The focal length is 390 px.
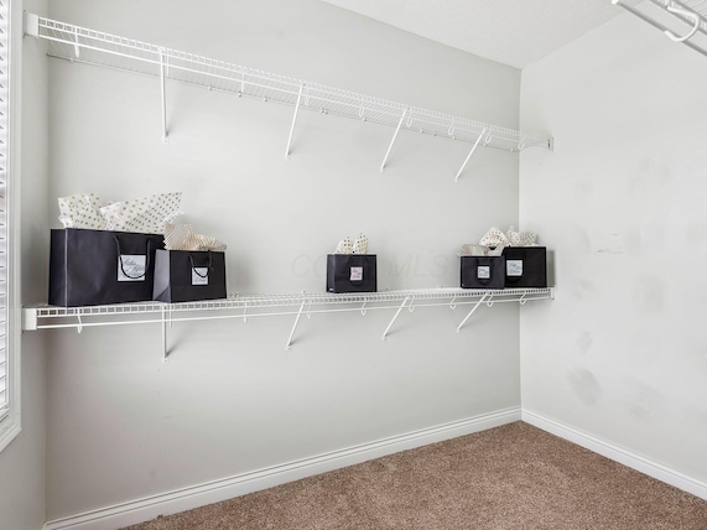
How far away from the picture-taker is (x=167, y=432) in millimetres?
1758

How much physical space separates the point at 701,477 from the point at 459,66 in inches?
101

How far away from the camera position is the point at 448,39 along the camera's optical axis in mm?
2355

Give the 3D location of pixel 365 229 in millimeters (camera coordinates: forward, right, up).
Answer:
(2177, 72, 198)

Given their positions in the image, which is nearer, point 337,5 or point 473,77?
point 337,5

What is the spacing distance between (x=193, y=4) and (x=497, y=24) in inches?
63.1

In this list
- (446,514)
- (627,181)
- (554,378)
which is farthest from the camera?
(554,378)

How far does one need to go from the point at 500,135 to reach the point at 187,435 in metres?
2.49

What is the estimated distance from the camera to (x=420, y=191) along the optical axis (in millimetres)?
2339

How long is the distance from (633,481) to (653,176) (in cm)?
156

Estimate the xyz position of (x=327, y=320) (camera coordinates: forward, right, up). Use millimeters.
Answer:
(2084, -136, -293)

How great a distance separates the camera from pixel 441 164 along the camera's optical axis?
241cm

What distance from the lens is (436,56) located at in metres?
2.38

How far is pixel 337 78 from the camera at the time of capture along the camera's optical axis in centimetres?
209

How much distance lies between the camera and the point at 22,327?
134cm

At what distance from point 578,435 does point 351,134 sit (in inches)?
87.8

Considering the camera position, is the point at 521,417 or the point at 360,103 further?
the point at 521,417

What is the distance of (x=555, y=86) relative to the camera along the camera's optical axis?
96.9 inches

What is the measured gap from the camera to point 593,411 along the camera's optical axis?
7.37ft

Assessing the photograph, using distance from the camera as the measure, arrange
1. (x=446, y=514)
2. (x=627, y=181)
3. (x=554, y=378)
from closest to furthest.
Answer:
(x=446, y=514)
(x=627, y=181)
(x=554, y=378)

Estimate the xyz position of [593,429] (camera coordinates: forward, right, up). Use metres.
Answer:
(2.24, 1.42, -0.97)

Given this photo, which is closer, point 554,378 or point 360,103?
point 360,103

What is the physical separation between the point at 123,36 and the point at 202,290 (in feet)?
3.65
